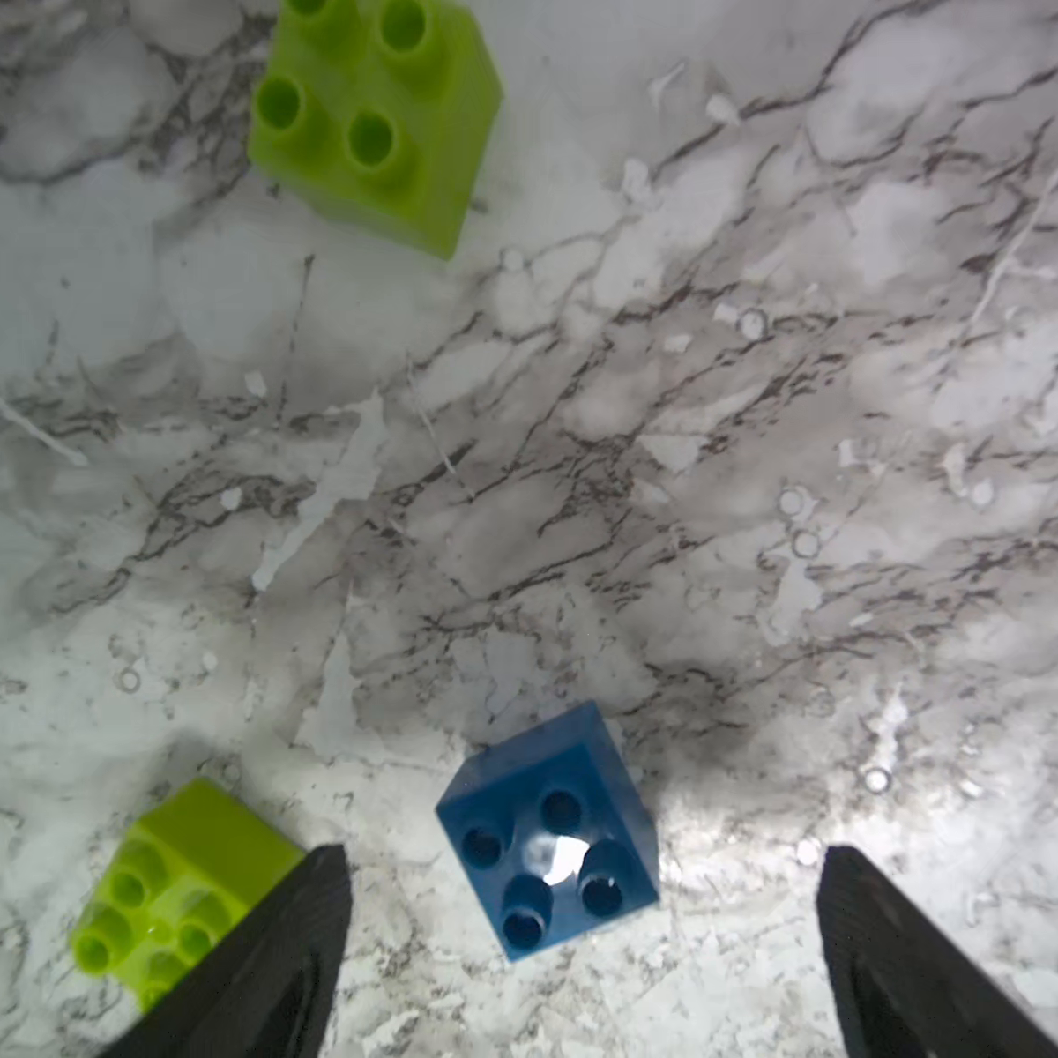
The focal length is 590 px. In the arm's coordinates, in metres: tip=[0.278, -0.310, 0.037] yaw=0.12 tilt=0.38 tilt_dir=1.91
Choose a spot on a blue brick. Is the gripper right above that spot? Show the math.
Blue brick: at (546, 830)
Spot straight below the gripper: (575, 856)
Offset right in the picture ≈ -0.005 m
Offset up in the picture ≈ 0.005 m
Picture right, in the arm's axes = (cos(yaw), sin(yaw)) = (cos(0.12), sin(0.12)) = (0.993, 0.120)
Picture up, in the arm's axes = (-sin(yaw), cos(yaw)) = (-0.120, 0.993)
Move = offset right × picture right + offset up × picture up = -0.005 × (0.993, 0.120) + 0.005 × (-0.120, 0.993) = (-0.006, 0.004) m
Goal = tip + move = (0.278, -0.310) + (-0.006, 0.004) = (0.272, -0.306) m
Distance to move = √((-0.006)² + 0.004²) = 0.007 m
Lined up (within 0.02 m)? 0.007 < 0.02, so yes
